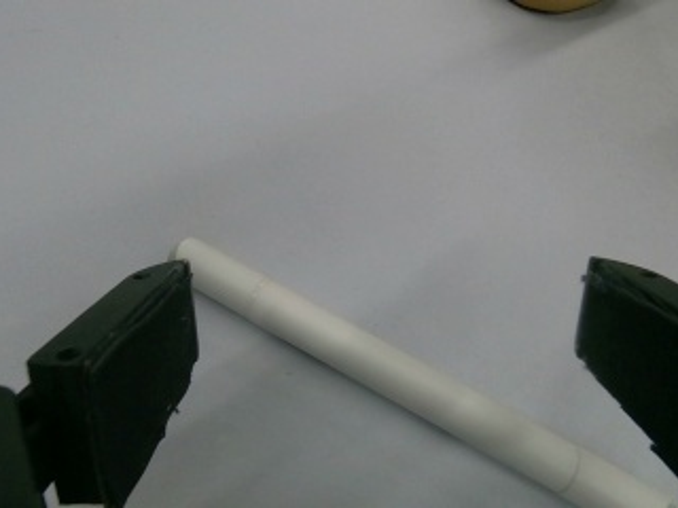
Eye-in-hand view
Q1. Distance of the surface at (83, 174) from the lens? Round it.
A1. 16 centimeters

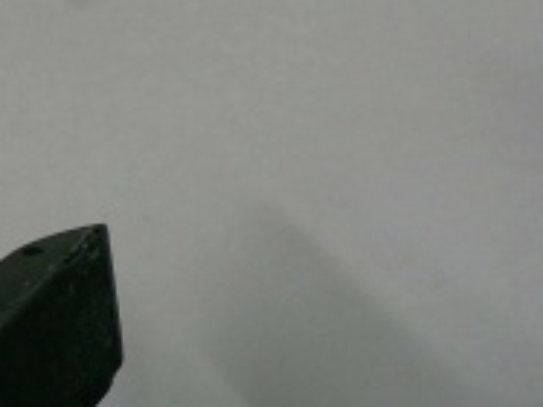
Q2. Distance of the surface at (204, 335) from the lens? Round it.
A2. 12 centimeters

